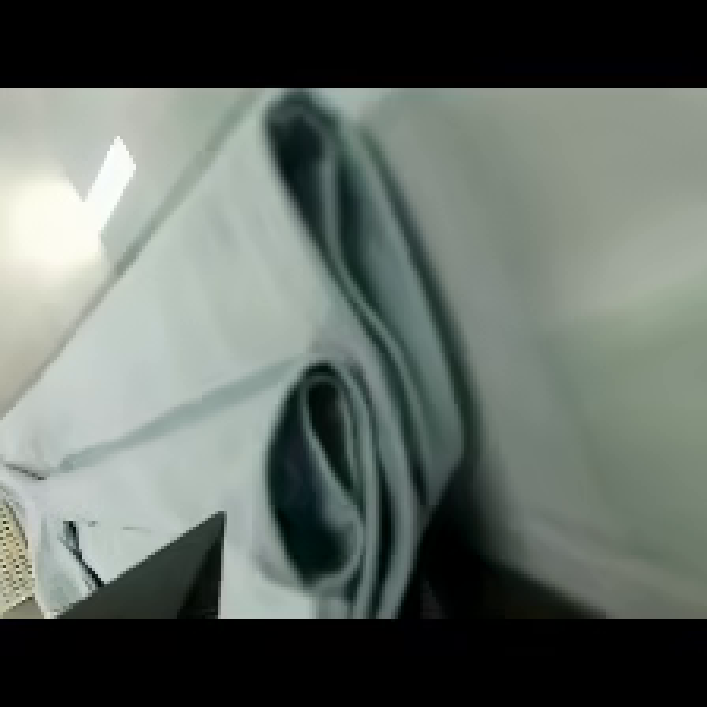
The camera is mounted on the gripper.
Comparing how far the spot at x=475, y=257 and the spot at x=702, y=374 are from the camera, the nearer is the spot at x=702, y=374.
The straight-line distance between the spot at x=516, y=213 and the spot at x=702, y=374 is 4 cm.
Comparing how far the spot at x=525, y=149 and the spot at x=396, y=222 are from the camera, the nearer is the spot at x=525, y=149.
Along the camera's viewing axis, the spot at x=531, y=190 is 12 cm out.
The spot at x=484, y=288 is at a depth of 14 cm.
The distance from the camera to the spot at x=516, y=213 is 12 cm.
